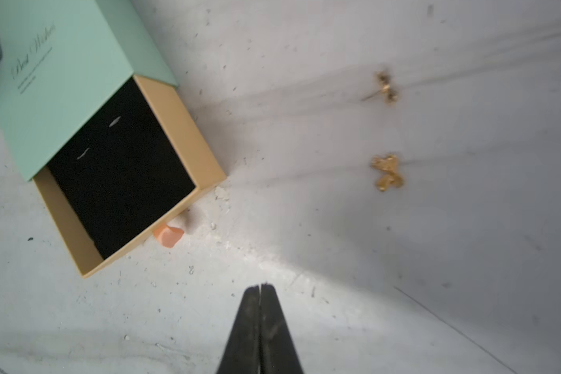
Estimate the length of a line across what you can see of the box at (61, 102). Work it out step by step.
True size ≈ 9.7 cm
Opposite edges: (4, 136), (156, 48)
Apparent size = √((156 - 4)² + (136 - 48)²) = 176 px
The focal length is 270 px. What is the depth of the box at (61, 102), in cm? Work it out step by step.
Depth = focal length · true size / apparent size = 270 · 9.7 / 176 = 14.9 cm
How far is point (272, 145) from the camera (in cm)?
13.9
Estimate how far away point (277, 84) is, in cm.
13.8
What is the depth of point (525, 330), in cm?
10.8
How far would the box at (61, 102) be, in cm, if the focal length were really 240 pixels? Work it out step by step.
Depth = focal length · true size / apparent size = 240 · 9.7 / 176 = 13.2 cm
